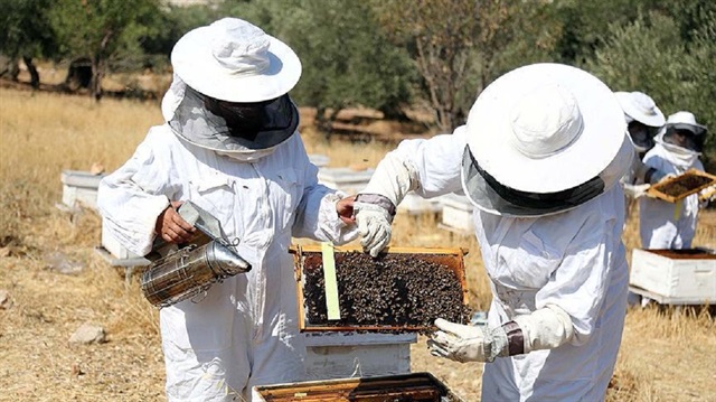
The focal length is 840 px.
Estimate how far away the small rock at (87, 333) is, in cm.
693.8
